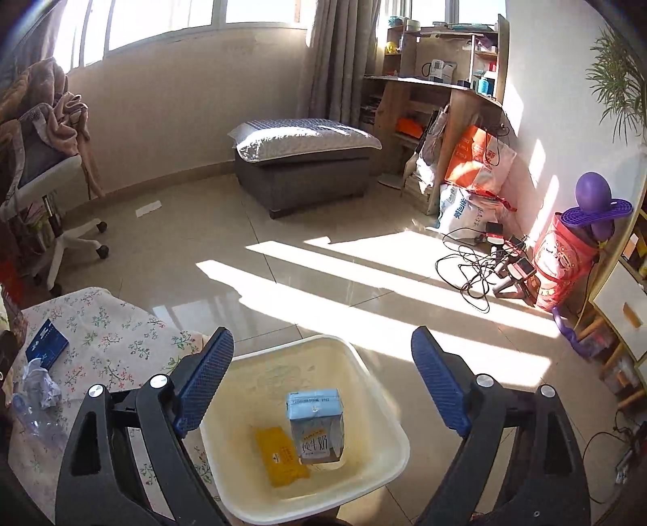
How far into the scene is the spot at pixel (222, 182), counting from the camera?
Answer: Maybe 140.5cm.
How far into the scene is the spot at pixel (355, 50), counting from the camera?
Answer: Depth: 111.8cm.
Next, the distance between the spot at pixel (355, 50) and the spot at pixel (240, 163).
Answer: 102.3cm
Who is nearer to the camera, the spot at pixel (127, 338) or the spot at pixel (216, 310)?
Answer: Closer: the spot at pixel (127, 338)
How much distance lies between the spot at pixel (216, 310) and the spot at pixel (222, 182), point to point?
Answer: About 102.5cm.
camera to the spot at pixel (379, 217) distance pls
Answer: The camera is 114.8cm from the spot at pixel (379, 217).
